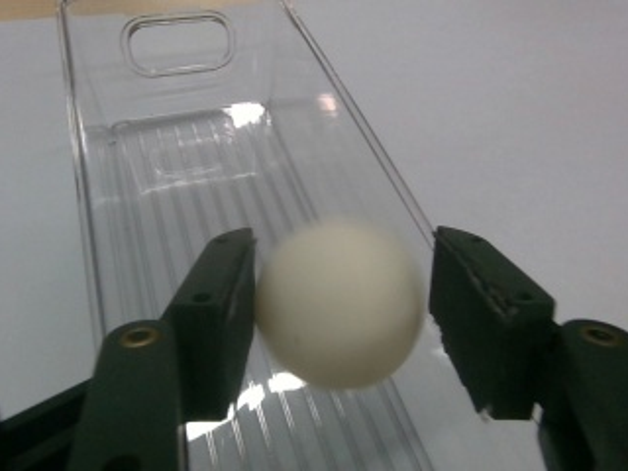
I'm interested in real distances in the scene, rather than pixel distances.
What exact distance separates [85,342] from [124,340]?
0.423ft

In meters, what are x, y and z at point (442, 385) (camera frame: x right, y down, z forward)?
(0.055, 0.065, 0.184)

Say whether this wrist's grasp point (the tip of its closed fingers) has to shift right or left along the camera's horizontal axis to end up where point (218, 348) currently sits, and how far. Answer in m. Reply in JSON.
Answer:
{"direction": "left", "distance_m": 0.023}

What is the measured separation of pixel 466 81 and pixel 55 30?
0.286 m

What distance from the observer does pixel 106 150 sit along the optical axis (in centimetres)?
23.0

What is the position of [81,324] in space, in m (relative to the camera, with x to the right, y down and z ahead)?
(-0.100, 0.038, 0.179)

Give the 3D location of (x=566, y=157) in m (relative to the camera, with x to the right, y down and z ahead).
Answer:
(0.162, -0.050, 0.277)

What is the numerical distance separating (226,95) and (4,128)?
0.411 feet

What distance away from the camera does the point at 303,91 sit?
279 millimetres

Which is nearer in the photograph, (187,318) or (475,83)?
(187,318)

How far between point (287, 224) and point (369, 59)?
15.9 cm

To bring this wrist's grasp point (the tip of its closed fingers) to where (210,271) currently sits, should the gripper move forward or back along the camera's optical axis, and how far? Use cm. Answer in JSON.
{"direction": "back", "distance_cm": 3.1}

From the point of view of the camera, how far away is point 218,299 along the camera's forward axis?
7.4 cm

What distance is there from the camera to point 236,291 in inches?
3.14

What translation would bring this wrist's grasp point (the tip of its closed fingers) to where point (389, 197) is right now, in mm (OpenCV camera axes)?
(35, -29, 125)

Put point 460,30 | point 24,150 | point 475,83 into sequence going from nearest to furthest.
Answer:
point 24,150, point 475,83, point 460,30

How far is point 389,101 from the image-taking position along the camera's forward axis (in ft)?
0.935

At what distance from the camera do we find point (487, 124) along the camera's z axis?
284mm

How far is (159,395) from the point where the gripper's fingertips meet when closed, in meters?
0.064

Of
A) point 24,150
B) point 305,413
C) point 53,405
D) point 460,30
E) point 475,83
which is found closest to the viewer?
point 53,405

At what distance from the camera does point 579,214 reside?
0.824 feet

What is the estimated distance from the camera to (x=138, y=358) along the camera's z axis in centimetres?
6.4

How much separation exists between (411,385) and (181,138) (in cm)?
17.8

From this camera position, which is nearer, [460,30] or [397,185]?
[397,185]

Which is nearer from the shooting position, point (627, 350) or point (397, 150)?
point (627, 350)

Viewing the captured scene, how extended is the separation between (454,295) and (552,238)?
0.608 feet

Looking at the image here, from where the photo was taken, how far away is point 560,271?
8.92 inches
